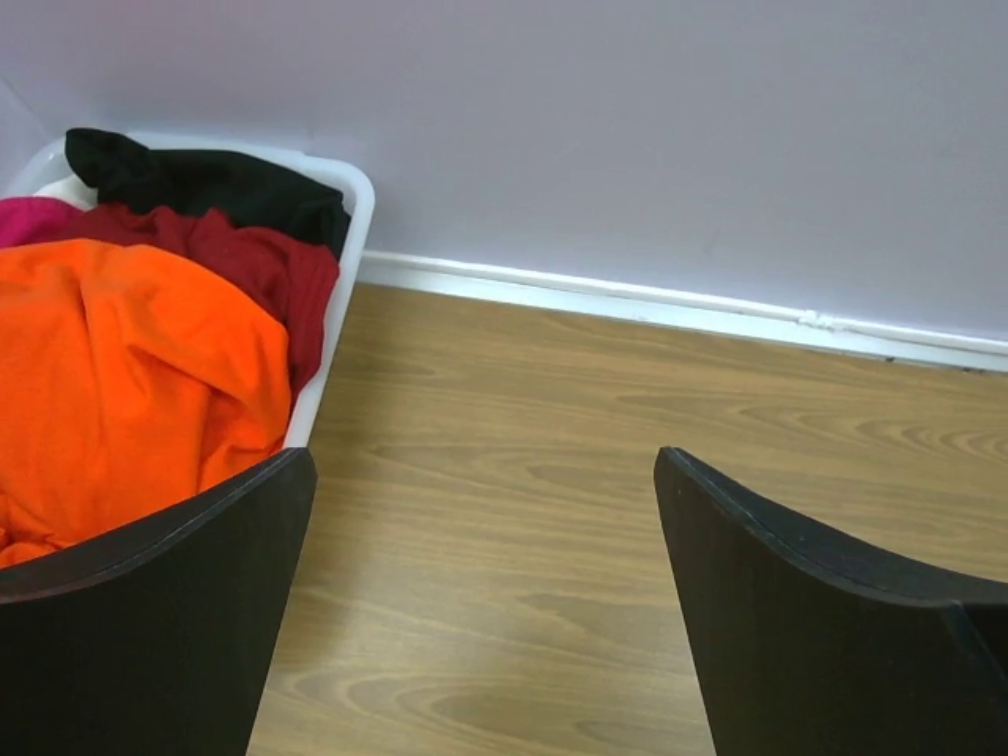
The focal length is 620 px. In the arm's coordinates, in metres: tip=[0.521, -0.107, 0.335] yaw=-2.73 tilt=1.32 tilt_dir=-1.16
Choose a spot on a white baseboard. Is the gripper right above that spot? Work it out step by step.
White baseboard: pixel (652, 306)
Going straight down, the gripper lands at: (487, 604)
Gap right in the image ≈ 0.138 m
Gap up in the image ≈ 0.242 m
Image right, in the arm's axes = (cos(yaw), sin(yaw)) = (cos(-2.73), sin(-2.73)) = (-0.916, -0.400)
Image up, in the arm's axes = (-sin(yaw), cos(yaw)) = (0.400, -0.916)
Move = gap right * image right + gap up * image up = 0.138 * (-0.916, -0.400) + 0.242 * (0.400, -0.916) = (-0.030, -0.277) m
Goal = tip + move = (0.521, -0.107) + (-0.030, -0.277) = (0.491, -0.384) m
Length of the move = sqrt((-0.030)^2 + (-0.277)^2) = 0.279 m
Lined up (within 0.02 m)? 0.279 >= 0.02, so no
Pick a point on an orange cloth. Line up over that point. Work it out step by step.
Orange cloth: pixel (145, 386)
Going straight down, the gripper lands at: (487, 604)
Gap right in the image ≈ -0.186 m
Gap up in the image ≈ 0.096 m
Image right, in the arm's axes = (cos(yaw), sin(yaw)) = (cos(-2.73), sin(-2.73)) = (-0.916, -0.400)
Image up, in the arm's axes = (-sin(yaw), cos(yaw)) = (0.400, -0.916)
Move = gap right * image right + gap up * image up = -0.186 * (-0.916, -0.400) + 0.096 * (0.400, -0.916) = (0.209, -0.014) m
Goal = tip + move = (0.521, -0.107) + (0.209, -0.014) = (0.730, -0.121) m
Length of the move = sqrt(0.209^2 + (-0.014)^2) = 0.209 m
Lined up to begin with (within 0.02 m)? 0.209 >= 0.02, so no
